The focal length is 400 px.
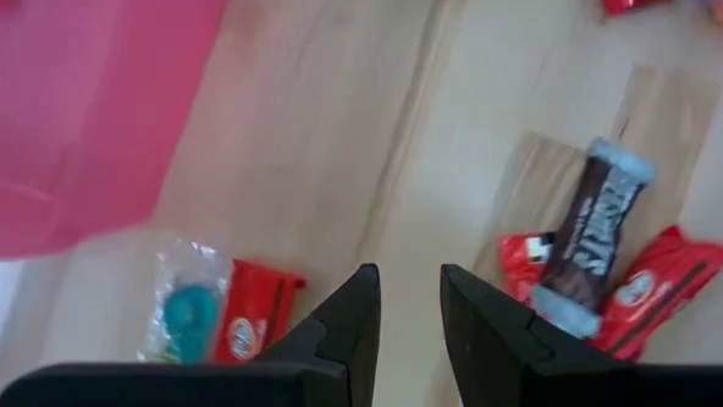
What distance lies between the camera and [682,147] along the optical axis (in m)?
0.186

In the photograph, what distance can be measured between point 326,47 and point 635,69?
0.500 ft

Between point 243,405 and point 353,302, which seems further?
point 353,302

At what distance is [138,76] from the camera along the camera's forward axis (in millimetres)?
207

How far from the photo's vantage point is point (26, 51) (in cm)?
21.3

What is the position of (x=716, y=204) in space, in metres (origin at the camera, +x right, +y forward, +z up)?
(0.172, 0.184, -0.001)

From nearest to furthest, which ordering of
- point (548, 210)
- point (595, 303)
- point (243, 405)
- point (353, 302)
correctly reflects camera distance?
point (243, 405)
point (353, 302)
point (595, 303)
point (548, 210)

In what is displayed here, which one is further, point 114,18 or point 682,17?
point 114,18

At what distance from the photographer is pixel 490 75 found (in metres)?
0.194

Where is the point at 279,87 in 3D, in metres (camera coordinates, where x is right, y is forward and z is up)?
(-0.041, 0.202, 0.058)

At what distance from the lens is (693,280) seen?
0.168 meters

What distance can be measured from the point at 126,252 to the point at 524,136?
0.210m

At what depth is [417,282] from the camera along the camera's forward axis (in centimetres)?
19.5

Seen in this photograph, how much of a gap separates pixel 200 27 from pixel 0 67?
4.38 inches

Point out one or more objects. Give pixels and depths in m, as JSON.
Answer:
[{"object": "dark bar", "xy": [597, 226], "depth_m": 0.176}, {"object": "red bar", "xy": [252, 320], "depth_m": 0.192}]

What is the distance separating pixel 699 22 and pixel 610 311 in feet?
0.478

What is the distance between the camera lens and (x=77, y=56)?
21.0cm

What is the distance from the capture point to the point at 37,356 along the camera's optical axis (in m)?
0.210
